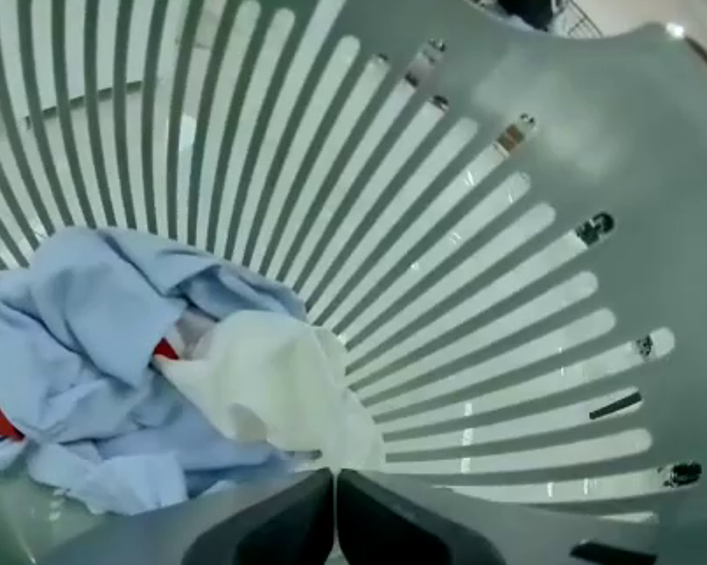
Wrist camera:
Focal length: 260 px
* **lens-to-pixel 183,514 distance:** 0.048 meters
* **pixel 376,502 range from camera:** 0.068 meters
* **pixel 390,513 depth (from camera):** 0.062 meters
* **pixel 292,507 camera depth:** 0.063 meters
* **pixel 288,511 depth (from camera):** 0.061 meters
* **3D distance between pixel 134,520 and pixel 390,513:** 0.079 meters
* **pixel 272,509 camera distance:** 0.058 meters
